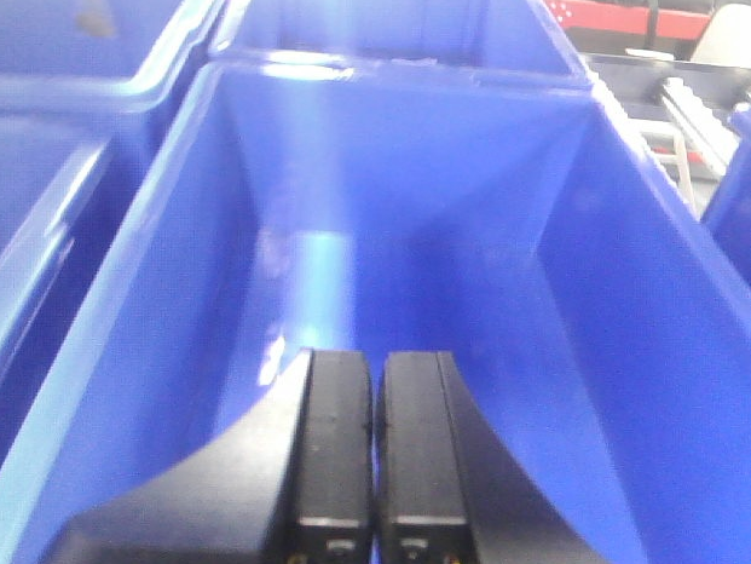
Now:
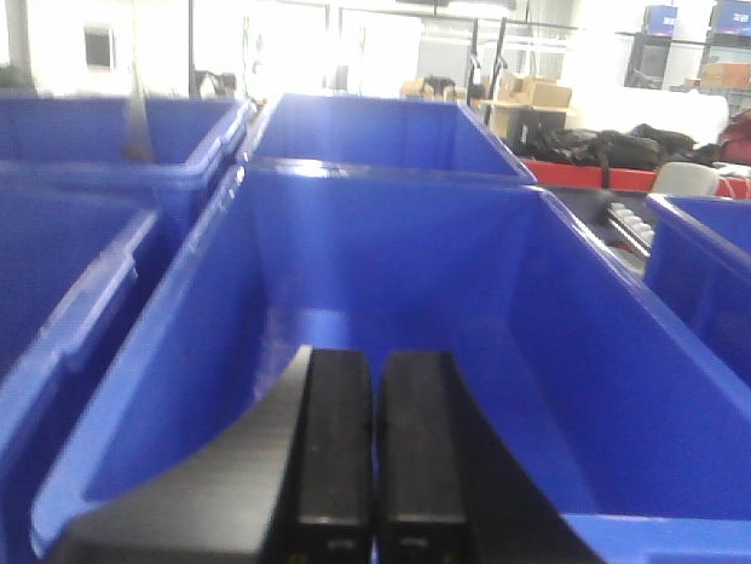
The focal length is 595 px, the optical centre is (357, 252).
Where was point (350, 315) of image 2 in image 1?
[355, 240]
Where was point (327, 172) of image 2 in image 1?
[327, 73]
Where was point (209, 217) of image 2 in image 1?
[170, 157]
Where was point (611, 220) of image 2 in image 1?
[665, 100]
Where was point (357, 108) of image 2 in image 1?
out of view
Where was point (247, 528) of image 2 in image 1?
on the gripper
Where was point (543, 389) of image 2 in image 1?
[576, 349]
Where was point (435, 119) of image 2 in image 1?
out of view
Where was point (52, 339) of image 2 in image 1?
out of view
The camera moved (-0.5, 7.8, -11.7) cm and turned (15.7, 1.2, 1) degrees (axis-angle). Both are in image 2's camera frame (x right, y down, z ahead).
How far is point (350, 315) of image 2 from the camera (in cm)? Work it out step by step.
In image 1: (355, 240)
Lens distortion: small
Corrected for the turn = (355, 240) rotated by (-15.7, -1.2, -1) degrees = (343, 407)
Disparity in y = 407 - 315 = 92 px
Pixels from centre = 407 - 252 = 155 px
Depth = (focal length * move down - pixels from centre * move ahead) / disparity = (595 * 7.8 - 155 * (-11.7)) / 92 = (4641 - (-1813.5)) / 92 = 6454.5 / 92 = 70.2 cm
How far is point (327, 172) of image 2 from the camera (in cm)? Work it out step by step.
In image 1: (327, 73)
Lens distortion: small
Corrected for the turn = (327, 73) rotated by (-15.7, -1.2, -1) degrees = (314, 242)
Disparity in y = 242 - 172 = 70 px
Pixels from centre = 242 - 252 = -10 px
Depth = (focal length * move down - pixels from centre * move ahead) / disparity = (595 * 7.8 - (-10) * (-11.7)) / 70 = (4641 - 117) / 70 = 4524 / 70 = 64.6 cm
